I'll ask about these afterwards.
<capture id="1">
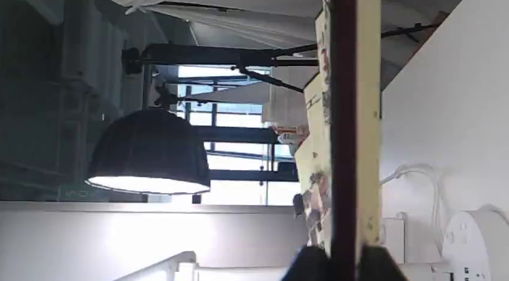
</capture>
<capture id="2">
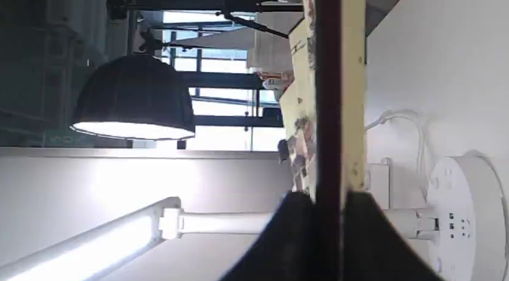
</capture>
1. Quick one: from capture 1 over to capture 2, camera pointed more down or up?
Down
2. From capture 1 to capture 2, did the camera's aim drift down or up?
Down
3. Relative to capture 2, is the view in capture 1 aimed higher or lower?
Higher
